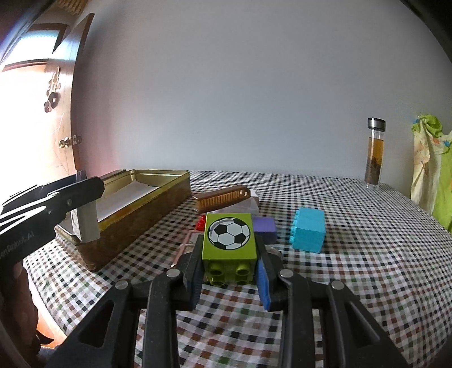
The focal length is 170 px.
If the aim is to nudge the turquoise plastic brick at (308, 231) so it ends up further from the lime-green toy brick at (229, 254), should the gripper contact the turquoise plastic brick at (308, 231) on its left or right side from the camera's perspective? left
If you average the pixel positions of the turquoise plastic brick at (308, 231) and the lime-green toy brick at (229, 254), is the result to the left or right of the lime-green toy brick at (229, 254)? right
